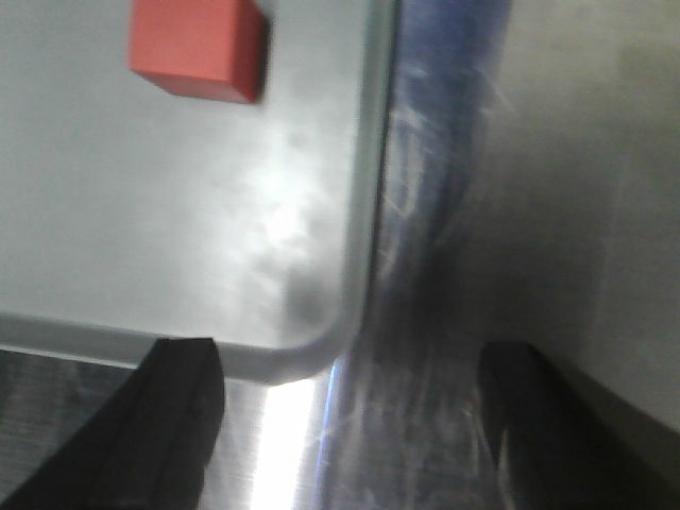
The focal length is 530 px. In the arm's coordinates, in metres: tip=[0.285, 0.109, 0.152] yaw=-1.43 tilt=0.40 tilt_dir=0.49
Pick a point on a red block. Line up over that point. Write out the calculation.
Red block: pixel (197, 48)
Where the gripper would land: (367, 315)
Offset right in the picture ≈ -0.057 m
Offset up in the picture ≈ 0.093 m
Picture right, in the arm's axes = (cos(yaw), sin(yaw)) = (cos(-1.43), sin(-1.43)) = (0.140, -0.990)
Picture up, in the arm's axes = (-sin(yaw), cos(yaw)) = (0.990, 0.140)
Move = offset right × picture right + offset up × picture up = -0.057 × (0.140, -0.990) + 0.093 × (0.990, 0.140) = (0.084, 0.069) m
Target = tip + move = (0.285, 0.109) + (0.084, 0.069) = (0.369, 0.178) m
Distance to move = √(0.084² + 0.069²) = 0.109 m
Lined up already (within 0.02 m)? 0.109 ≥ 0.02, so no
